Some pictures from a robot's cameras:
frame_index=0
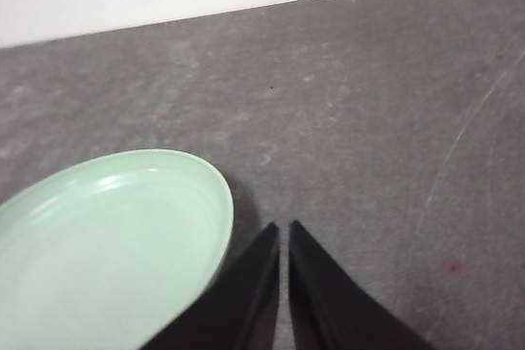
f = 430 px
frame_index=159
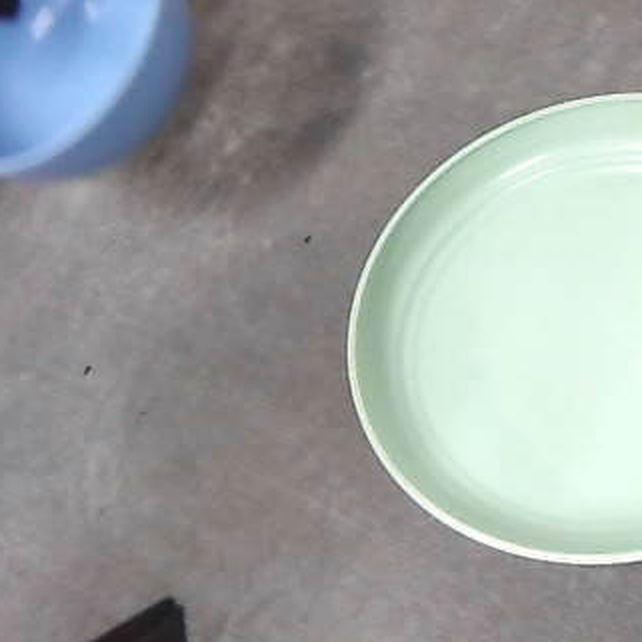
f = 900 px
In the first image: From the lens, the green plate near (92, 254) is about 29.7 cm away.
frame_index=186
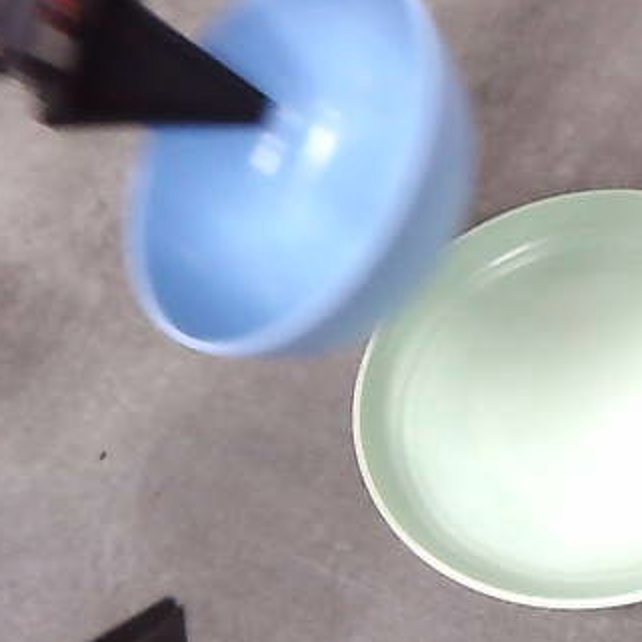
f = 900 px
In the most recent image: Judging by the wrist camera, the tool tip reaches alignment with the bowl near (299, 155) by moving up.
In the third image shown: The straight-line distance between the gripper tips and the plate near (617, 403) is 27.7 cm.
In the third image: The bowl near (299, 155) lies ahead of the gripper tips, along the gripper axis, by 28.1 cm.
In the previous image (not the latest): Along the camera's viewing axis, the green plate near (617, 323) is 36.0 cm out.
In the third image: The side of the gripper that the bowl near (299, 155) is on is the left.
